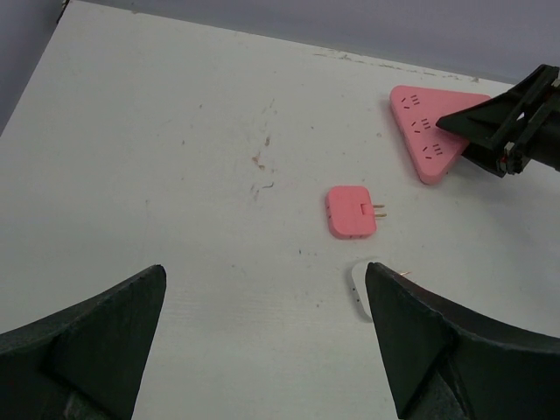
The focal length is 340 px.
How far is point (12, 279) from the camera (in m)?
0.330
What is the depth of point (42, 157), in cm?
38.7
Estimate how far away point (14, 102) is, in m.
0.412
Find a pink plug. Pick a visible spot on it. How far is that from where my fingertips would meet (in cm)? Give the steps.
Where the fingertips would meet: pixel (266, 269), depth ~ 14.8 cm
Pink plug: pixel (350, 213), depth ~ 40.7 cm
Forward = object depth - fingertip depth = 40.7 - 14.8 = 25.9 cm
Right of the fingertips ~ 8.5 cm
Down from the fingertips ~ -2.4 cm
Distance = sqrt(forward**2 + right**2 + down**2) = sqrt(25.9**2 + 8.5**2 + (-2.4)**2) = 27.4 cm
